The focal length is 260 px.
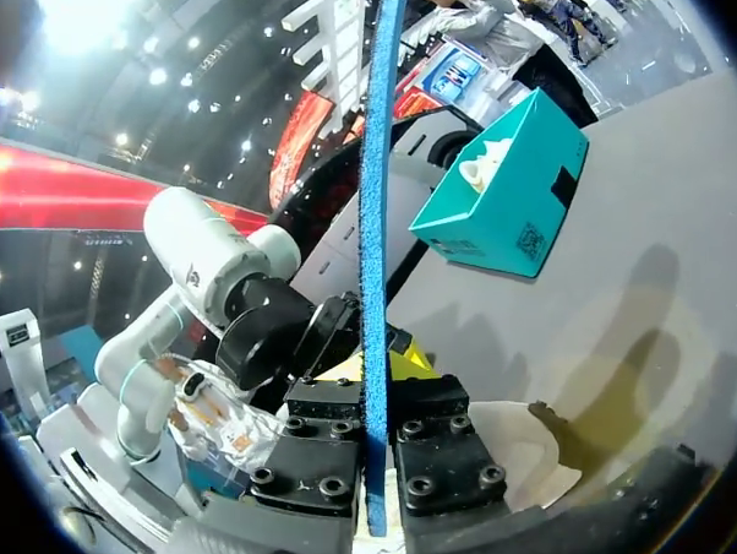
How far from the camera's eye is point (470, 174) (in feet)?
1.809

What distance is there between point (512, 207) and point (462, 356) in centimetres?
23.4

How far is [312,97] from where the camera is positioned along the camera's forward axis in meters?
5.233

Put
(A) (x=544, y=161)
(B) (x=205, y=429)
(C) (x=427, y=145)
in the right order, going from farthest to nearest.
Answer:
(C) (x=427, y=145) → (B) (x=205, y=429) → (A) (x=544, y=161)

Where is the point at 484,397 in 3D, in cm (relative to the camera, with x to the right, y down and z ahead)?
(14.2, 15.4, 27.7)

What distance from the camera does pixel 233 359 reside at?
0.156 m

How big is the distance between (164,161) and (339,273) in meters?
4.748

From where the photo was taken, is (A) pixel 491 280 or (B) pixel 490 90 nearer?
(A) pixel 491 280

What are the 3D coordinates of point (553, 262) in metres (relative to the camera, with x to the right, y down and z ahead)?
(0.255, -0.015, 0.292)

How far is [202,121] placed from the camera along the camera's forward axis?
3.919m

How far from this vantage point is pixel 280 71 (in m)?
4.422

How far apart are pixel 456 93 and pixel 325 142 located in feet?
12.187

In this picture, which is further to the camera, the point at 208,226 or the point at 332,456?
the point at 208,226

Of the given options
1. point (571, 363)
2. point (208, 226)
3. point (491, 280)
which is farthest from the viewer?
point (491, 280)

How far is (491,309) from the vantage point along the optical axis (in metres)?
0.380

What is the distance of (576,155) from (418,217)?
42.2cm

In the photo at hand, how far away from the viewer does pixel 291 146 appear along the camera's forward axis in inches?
214.57

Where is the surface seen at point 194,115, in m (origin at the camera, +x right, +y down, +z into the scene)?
(-3.635, -3.185, 3.642)

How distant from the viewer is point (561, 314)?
0.237 metres

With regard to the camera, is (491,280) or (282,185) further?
(282,185)

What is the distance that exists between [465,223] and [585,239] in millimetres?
172

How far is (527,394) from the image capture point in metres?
0.220

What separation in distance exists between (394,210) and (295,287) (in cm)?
129.1
